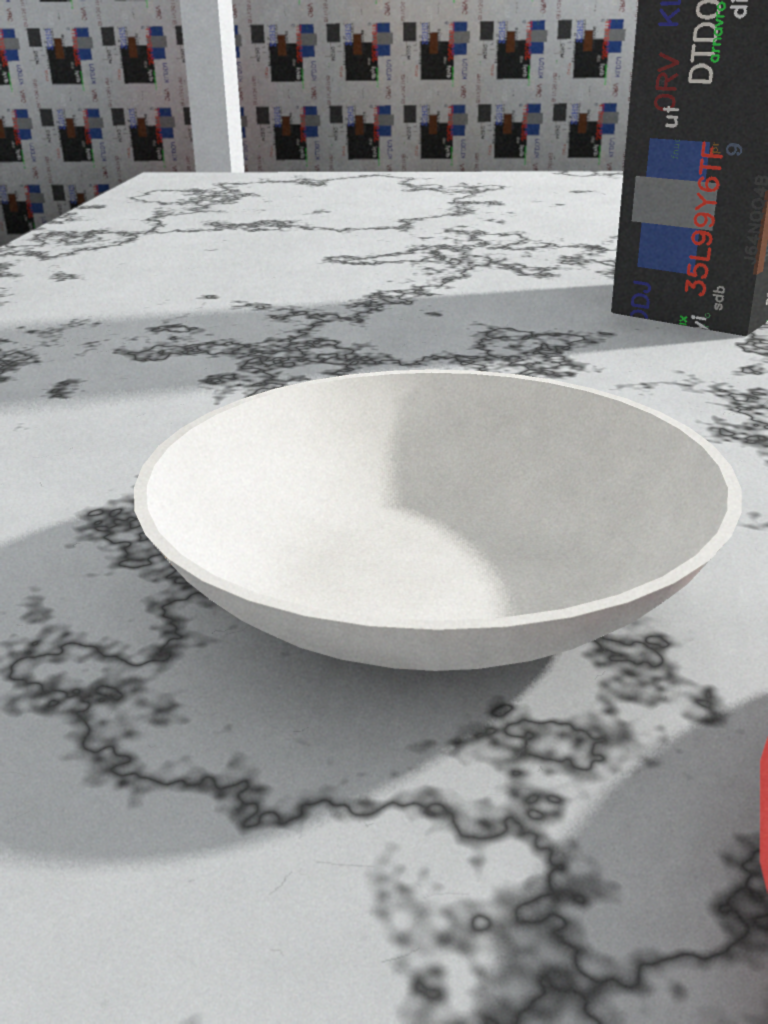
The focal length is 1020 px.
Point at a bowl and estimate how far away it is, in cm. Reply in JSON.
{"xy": [437, 514], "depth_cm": 29.2}
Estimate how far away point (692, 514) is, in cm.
24.7
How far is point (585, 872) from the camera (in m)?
0.18
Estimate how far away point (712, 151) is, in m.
0.43
